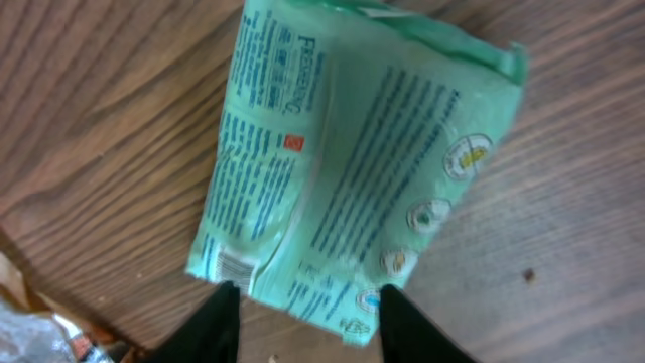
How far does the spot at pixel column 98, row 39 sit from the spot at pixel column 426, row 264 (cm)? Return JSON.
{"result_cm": 15.1}
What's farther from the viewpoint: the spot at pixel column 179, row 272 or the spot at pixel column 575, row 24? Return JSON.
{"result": "spot at pixel column 179, row 272"}
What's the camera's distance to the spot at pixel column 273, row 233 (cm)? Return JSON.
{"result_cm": 10.9}
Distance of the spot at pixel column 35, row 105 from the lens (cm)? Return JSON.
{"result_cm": 13.2}
